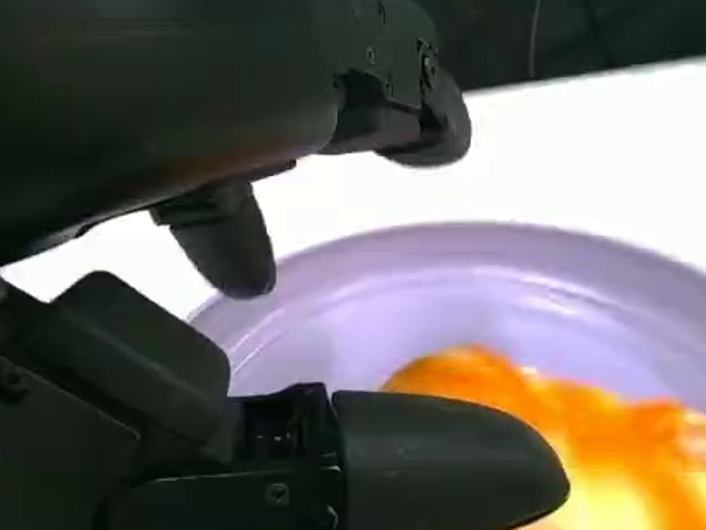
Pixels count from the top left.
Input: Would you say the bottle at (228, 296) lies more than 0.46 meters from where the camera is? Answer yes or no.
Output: No bottle in this image.
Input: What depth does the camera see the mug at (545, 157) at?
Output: Not found.
Input: Estimate how far from the lens the plate at (588, 280) is.
Output: 0.236 meters.
